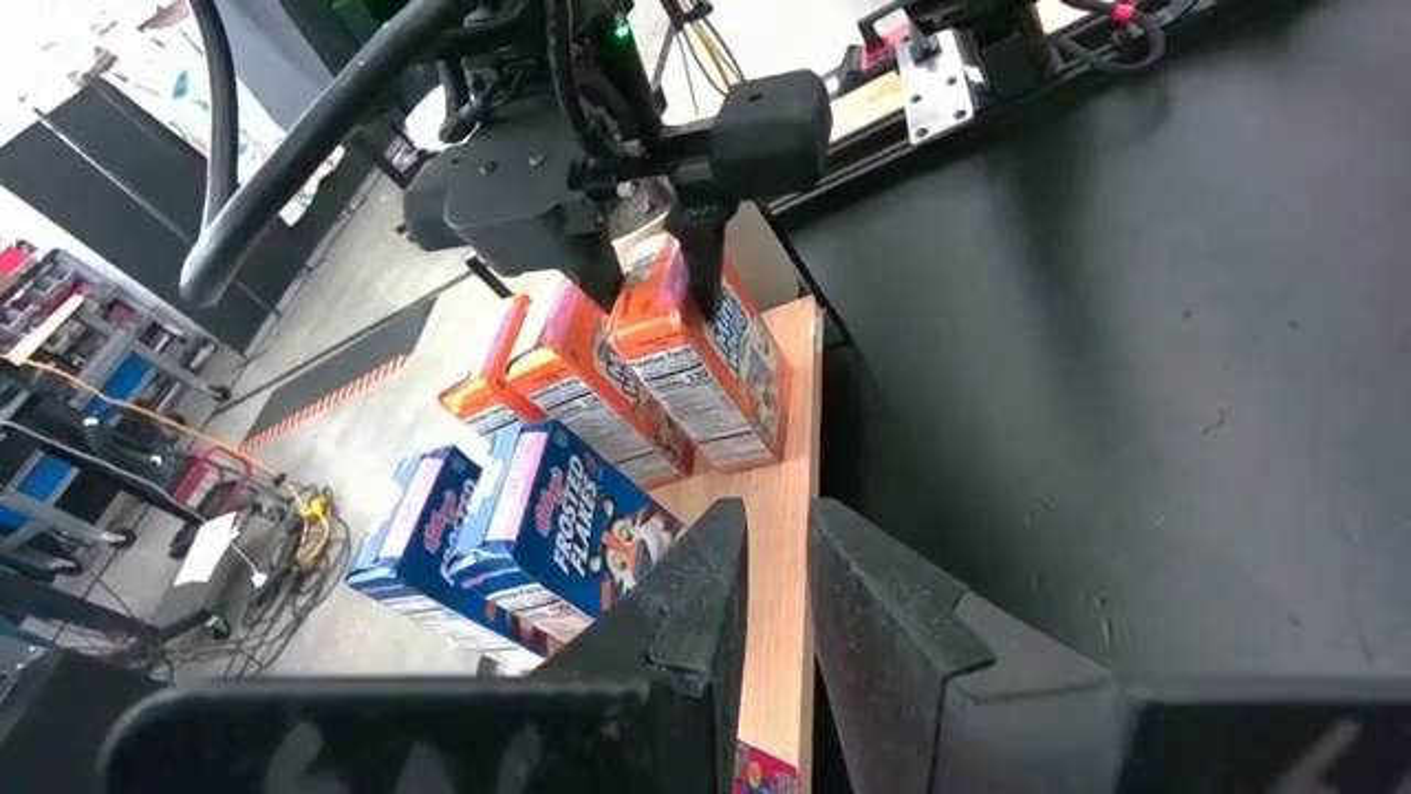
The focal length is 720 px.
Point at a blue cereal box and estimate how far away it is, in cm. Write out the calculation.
Position in the image: (569, 532)
Opposite edges: (493, 603), (604, 463)
Size in pixels = √((604 - 493)² + (603 - 463)²) = 179 px
True size ≈ 7.9 cm
Distance = focal length × true size / size in pixels = 720 × 7.9 / 179 = 31.8 cm
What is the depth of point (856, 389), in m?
0.46
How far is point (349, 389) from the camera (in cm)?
354.0
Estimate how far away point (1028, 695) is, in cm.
4.6
